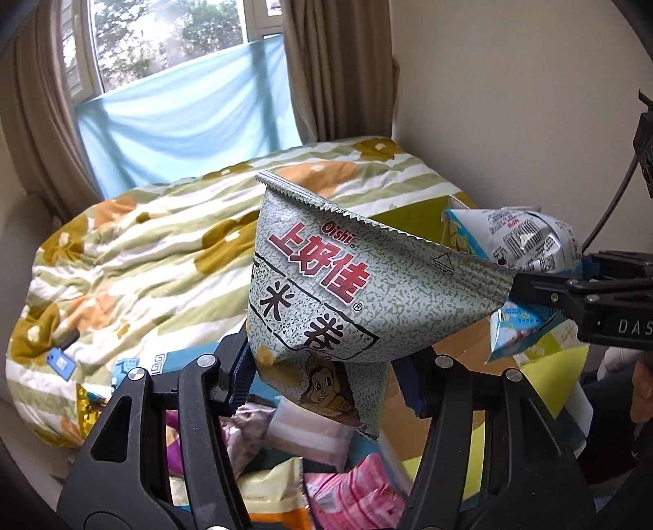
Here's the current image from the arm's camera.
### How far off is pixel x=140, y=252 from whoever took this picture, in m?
The camera is 0.728 metres from pixel x=140, y=252.

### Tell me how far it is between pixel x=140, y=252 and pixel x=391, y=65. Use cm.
Estimated: 142.9 centimetres.

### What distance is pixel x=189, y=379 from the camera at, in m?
I'd estimate 0.063 metres.

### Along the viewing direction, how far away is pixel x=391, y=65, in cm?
The camera is 101.8 centimetres from pixel x=391, y=65.

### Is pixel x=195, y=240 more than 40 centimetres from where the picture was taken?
Yes.

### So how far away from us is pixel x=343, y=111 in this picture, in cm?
Somewhere near 122.0 centimetres.

